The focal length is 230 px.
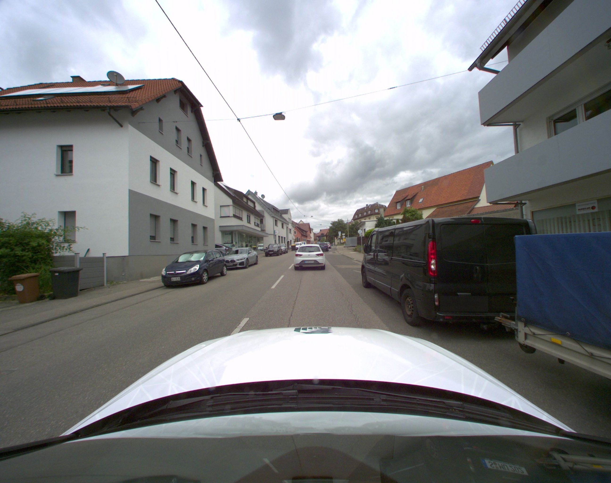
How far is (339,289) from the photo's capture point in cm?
733

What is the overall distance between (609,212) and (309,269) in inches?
426

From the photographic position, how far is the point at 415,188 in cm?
4880

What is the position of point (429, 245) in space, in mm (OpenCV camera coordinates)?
(1899, 86, 3641)

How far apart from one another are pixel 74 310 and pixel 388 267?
27.9 feet

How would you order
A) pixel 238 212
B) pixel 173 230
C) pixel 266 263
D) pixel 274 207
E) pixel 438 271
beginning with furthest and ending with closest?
pixel 274 207
pixel 238 212
pixel 266 263
pixel 173 230
pixel 438 271

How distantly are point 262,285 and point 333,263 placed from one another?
8968 mm

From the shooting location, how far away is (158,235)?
525 inches

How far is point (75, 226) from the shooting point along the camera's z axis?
1111 centimetres

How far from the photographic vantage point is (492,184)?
296 inches

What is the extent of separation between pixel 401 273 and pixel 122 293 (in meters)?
9.52

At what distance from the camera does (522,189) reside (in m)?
6.49

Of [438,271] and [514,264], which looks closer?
[514,264]

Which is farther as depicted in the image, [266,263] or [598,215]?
[266,263]

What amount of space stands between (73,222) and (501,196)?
1827 cm

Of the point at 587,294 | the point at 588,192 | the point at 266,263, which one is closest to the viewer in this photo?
the point at 587,294

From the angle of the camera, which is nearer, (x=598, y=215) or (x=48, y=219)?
(x=598, y=215)

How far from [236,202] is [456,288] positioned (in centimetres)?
2786

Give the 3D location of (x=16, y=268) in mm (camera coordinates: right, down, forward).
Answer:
(-10409, 971, 8102)

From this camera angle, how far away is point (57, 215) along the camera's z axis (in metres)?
11.1

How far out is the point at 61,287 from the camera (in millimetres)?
7730

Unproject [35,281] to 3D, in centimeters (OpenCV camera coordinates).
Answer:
(-908, 135, 756)

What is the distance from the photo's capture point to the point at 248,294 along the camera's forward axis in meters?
6.99
